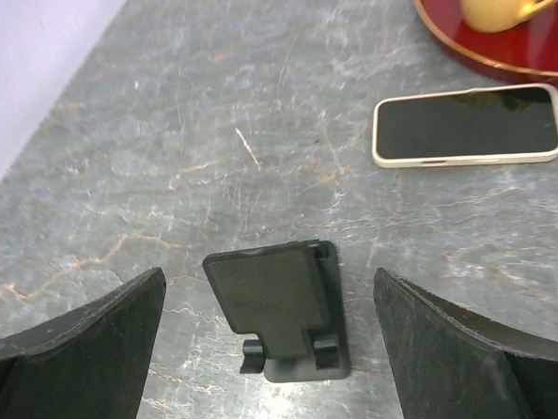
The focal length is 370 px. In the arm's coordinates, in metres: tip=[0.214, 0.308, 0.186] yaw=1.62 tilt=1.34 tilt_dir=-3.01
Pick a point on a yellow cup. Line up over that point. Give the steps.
Yellow cup: at (487, 16)
Spot straight below the gripper: (323, 327)
Offset right in the image ≈ 0.173 m
Offset up in the image ≈ 0.288 m
Image right, in the arm's axes = (cos(yaw), sin(yaw)) = (cos(1.62), sin(1.62)) = (-0.049, 0.999)
Image up, in the arm's axes = (-sin(yaw), cos(yaw)) = (-0.999, -0.049)
Move = offset right × image right + offset up × image up = 0.173 × (-0.049, 0.999) + 0.288 × (-0.999, -0.049) = (-0.296, 0.159) m
Target = tip + move = (0.214, 0.308) + (-0.296, 0.159) = (-0.082, 0.467) m
Length of the move = √((-0.296)² + 0.159²) = 0.336 m
Lined up before the move (within 0.02 m)? 0.336 ≥ 0.02, so no
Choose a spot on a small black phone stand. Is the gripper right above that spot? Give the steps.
Small black phone stand: at (278, 293)
Spot straight below the gripper: (323, 327)
Offset right in the image ≈ -0.020 m
Offset up in the image ≈ 0.017 m
Image right, in the arm's axes = (cos(yaw), sin(yaw)) = (cos(1.62), sin(1.62)) = (-0.049, 0.999)
Image up, in the arm's axes = (-sin(yaw), cos(yaw)) = (-0.999, -0.049)
Move = offset right × image right + offset up × image up = -0.020 × (-0.049, 0.999) + 0.017 × (-0.999, -0.049) = (-0.016, -0.021) m
Target = tip + move = (0.214, 0.308) + (-0.016, -0.021) = (0.198, 0.287) m
Length of the move = √((-0.016)² + (-0.021)²) = 0.026 m
Lined up (within 0.02 m)? 0.026 ≥ 0.02, so no
